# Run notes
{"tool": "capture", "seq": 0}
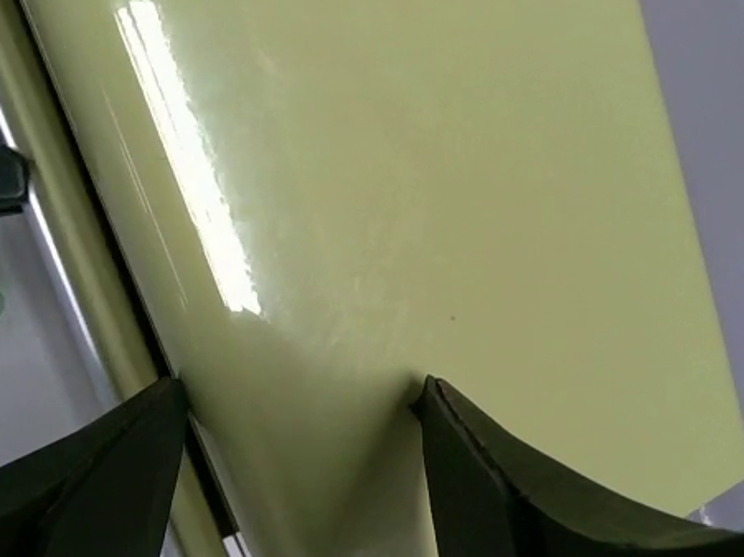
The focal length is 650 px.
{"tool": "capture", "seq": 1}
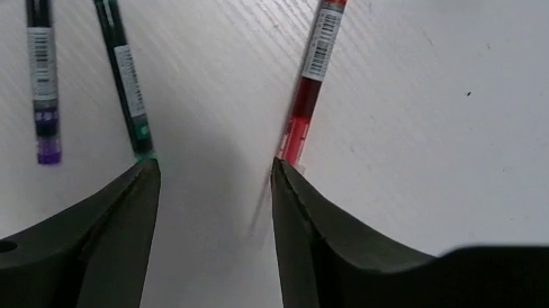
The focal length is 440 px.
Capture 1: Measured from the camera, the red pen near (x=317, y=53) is 7in away.
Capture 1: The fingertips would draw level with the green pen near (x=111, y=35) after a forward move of 2in.
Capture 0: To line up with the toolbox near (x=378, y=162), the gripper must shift right.
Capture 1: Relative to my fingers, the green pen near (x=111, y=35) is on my left.
